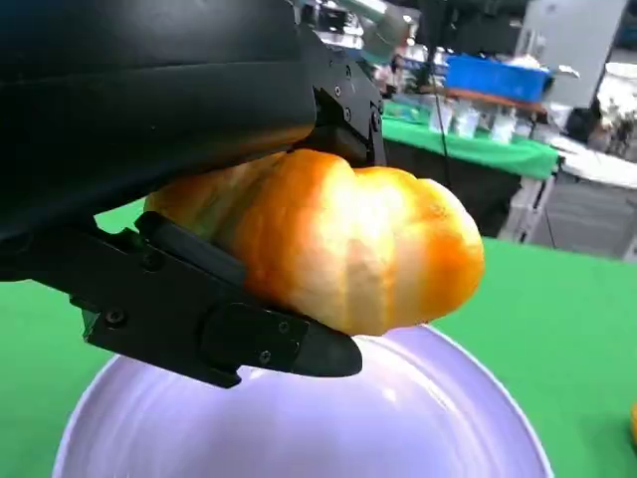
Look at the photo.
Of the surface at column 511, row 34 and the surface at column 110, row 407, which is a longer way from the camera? Farther: the surface at column 511, row 34
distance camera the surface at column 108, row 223 Maybe 35.8 cm.
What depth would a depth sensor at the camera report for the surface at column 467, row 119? Approximately 92.0 cm.
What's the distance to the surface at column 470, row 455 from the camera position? About 17.4 cm.
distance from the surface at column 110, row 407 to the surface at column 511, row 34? Somewhere around 241.7 cm.
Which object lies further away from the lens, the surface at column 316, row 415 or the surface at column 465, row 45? The surface at column 465, row 45 lies farther out.
